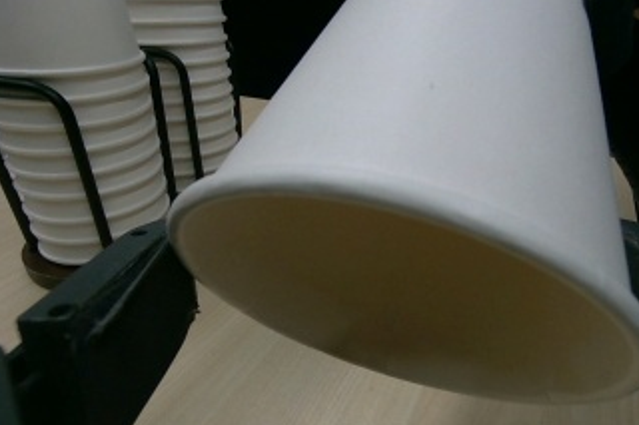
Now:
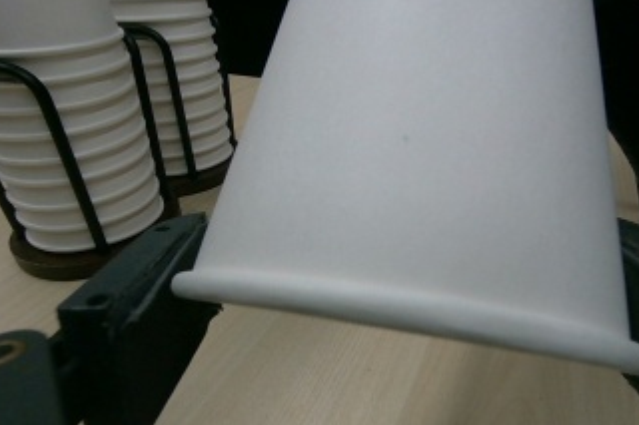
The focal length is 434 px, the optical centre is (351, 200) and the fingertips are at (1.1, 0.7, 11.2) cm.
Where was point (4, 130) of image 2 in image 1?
[27, 145]
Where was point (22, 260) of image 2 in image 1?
[34, 272]
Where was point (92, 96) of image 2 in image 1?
[112, 115]
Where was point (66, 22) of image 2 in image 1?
[93, 45]
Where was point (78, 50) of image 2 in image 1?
[101, 72]
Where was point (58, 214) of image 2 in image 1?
[72, 227]
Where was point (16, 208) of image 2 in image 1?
[31, 220]
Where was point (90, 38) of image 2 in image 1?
[113, 61]
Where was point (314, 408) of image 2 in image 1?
out of view
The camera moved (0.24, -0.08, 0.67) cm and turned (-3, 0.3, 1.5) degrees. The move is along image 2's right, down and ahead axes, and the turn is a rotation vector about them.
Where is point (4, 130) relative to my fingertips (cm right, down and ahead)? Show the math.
Match in image 1: (27, 145)
Lens distortion: small
With the camera's turn undone = (27, 145) rotated by (3, -0.3, -1.5) degrees = (19, 130)
Disparity in x = 19 - 4 = 15 px
Pixels from centre = 19 - 351 = -332 px
Depth = (focal length · move right - pixels from centre · move ahead) / disparity = (434 · 0.24 - (-332) · 0.67) / 15 = (104.16 - (-222.44)) / 15 = 326.6 / 15 = 21.8 cm
Right of the camera ≈ -17.6 cm
Down from the camera ≈ -3.5 cm
From the fingertips = (right, down, depth) - fingertips = (-17.6, -3.5, 21.8) - (1.1, 0.7, 11.2) = (-18.7, -4.2, 10.6) cm
Would the fingertips close on that exact spot? no
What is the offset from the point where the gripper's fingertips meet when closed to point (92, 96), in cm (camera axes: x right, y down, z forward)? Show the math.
Match in image 1: (112, 115)
Lens distortion: small
With the camera's turn undone = (112, 115) rotated by (3, -0.3, -1.5) degrees = (104, 97)
Disparity in x = 104 - 92 = 12 px
Pixels from centre = 104 - 351 = -247 px
Depth = (focal length · move right - pixels from centre · move ahead) / disparity = (434 · 0.24 - (-247) · 0.67) / 12 = (104.16 - (-165.49)) / 12 = 269.65 / 12 = 22.5 cm
Right of the camera = (x - centre x) · depth / focal length = (92 - 351) · 22.5 / 434 = -13.4 cm
Down from the camera = (y - centre y) · depth / focal length = (96 - 200) · 22.5 / 434 = -5.4 cm
From the fingertips = (right, down, depth) - fingertips = (-13.4, -5.4, 22.5) - (1.1, 0.7, 11.2) = (-14.5, -6.1, 11.3) cm
Would the fingertips close on that exact spot? no
